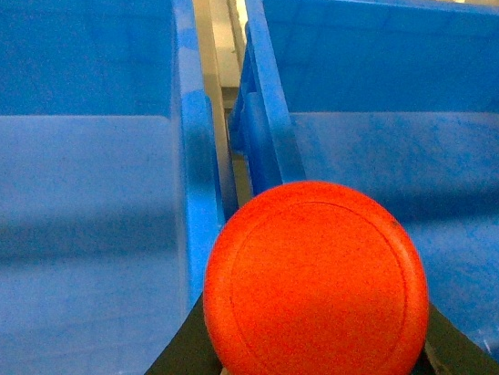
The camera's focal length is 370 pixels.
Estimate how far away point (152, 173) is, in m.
0.370
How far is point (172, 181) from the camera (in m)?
0.370
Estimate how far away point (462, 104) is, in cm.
50.5
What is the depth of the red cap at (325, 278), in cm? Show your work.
Physical size: about 3.8 cm
Endpoints: (205, 278), (425, 278)
Size in pixels = 425 - 205 = 220 px
Distance = focal length * physical size / size in pixels = 370 * 3.8 / 220 = 6.4 cm
